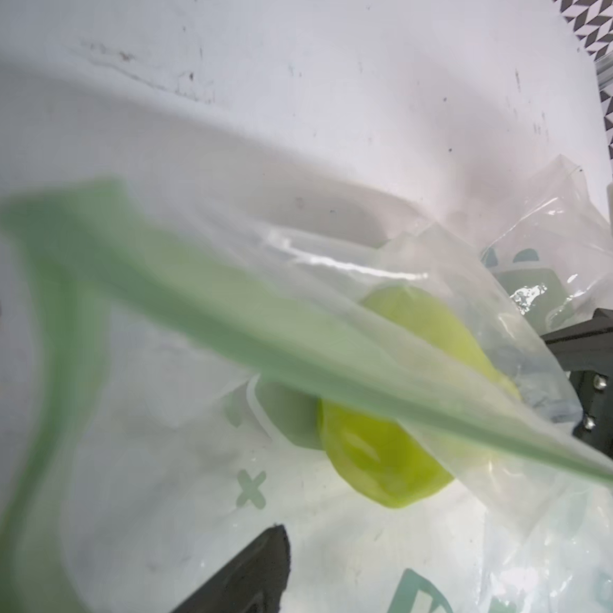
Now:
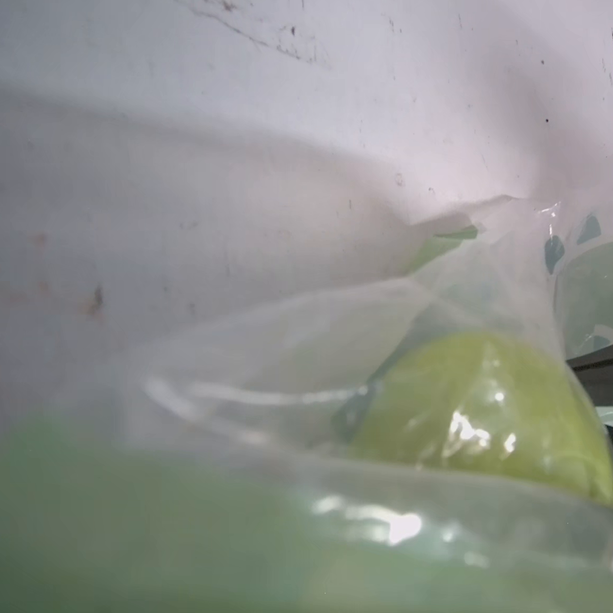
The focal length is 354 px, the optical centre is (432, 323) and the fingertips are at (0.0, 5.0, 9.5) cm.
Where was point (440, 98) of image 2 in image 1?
[341, 132]
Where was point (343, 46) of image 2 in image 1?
[242, 89]
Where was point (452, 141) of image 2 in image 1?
[354, 170]
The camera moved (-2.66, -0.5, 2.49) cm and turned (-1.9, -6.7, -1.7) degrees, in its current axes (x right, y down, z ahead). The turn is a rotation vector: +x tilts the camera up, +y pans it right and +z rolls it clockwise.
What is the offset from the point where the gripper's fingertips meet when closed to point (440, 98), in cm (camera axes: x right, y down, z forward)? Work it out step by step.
Same point in image 1: (341, 132)
Lens distortion: small
With the camera's turn undone = (341, 132) rotated by (1.9, 6.7, 1.7) degrees = (389, 119)
Disparity in x = 389 - 440 = -51 px
Pixels from centre = 389 - 432 = -43 px
Depth = (focal length · move right - pixels from centre · move ahead) / disparity = (354 · (-2.66) - (-43) · 2.49) / (-51) = (-941.64 - (-107.07)) / (-51) = -834.57 / (-51) = 16.4 cm
Right of the camera ≈ 0.4 cm
Down from the camera ≈ -9.8 cm
Offset = (right, down, depth) - fingertips = (0.4, -9.8, 16.4) - (0.0, 5.0, 9.5) = (0.4, -14.8, 6.9) cm
Would the fingertips close on that exact spot? no
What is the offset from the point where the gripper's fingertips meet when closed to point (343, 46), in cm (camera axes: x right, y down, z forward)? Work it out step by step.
Same point in image 1: (242, 89)
Lens distortion: small
With the camera's turn undone = (242, 89) rotated by (1.9, 6.7, 1.7) degrees = (296, 80)
Disparity in x = 296 - 343 = -47 px
Pixels from centre = 296 - 432 = -136 px
Depth = (focal length · move right - pixels from centre · move ahead) / disparity = (354 · (-2.66) - (-136) · 2.49) / (-47) = (-941.64 - (-338.64)) / (-47) = -603 / (-47) = 12.8 cm
Right of the camera ≈ -3.2 cm
Down from the camera ≈ -9.4 cm
Offset = (right, down, depth) - fingertips = (-3.2, -9.4, 12.8) - (0.0, 5.0, 9.5) = (-3.2, -14.4, 3.3) cm
Would the fingertips close on that exact spot? no
